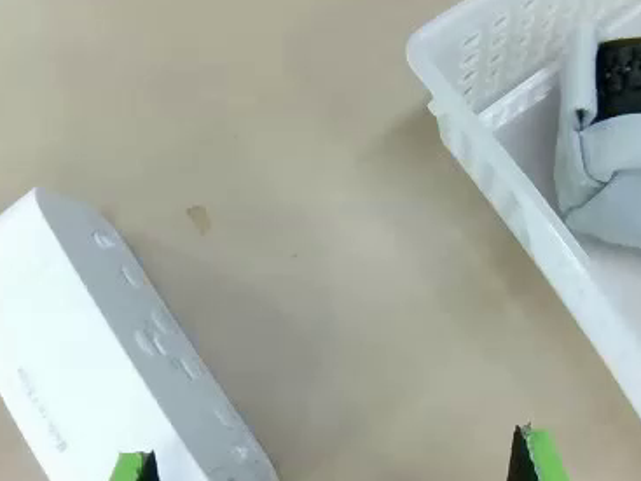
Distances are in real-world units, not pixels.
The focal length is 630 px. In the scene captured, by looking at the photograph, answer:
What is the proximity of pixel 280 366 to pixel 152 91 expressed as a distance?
0.438 feet

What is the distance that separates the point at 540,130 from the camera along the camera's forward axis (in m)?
0.25

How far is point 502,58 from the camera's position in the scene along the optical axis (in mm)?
216

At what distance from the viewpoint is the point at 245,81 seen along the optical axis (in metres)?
0.27

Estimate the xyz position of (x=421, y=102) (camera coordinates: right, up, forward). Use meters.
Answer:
(0.042, 0.057, 0.254)

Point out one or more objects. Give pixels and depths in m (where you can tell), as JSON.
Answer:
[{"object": "basket", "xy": [502, 144]}, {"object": "white box", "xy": [100, 364], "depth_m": 0.180}]

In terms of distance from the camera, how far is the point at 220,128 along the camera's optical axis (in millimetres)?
264

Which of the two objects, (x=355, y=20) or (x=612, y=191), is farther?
(x=355, y=20)

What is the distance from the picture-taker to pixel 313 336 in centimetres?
24.4

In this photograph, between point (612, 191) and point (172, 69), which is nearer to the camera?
point (612, 191)

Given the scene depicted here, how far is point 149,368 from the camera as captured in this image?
0.19 metres

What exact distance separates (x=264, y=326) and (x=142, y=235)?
0.07 metres

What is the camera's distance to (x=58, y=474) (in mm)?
176

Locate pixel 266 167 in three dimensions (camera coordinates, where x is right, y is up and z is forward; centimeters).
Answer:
(-2.2, 3.0, 25.8)

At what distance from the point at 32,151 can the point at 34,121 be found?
0.050 ft

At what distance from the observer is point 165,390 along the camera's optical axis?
191mm

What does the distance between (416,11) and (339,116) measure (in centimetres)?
5.9

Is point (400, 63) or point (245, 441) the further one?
point (400, 63)
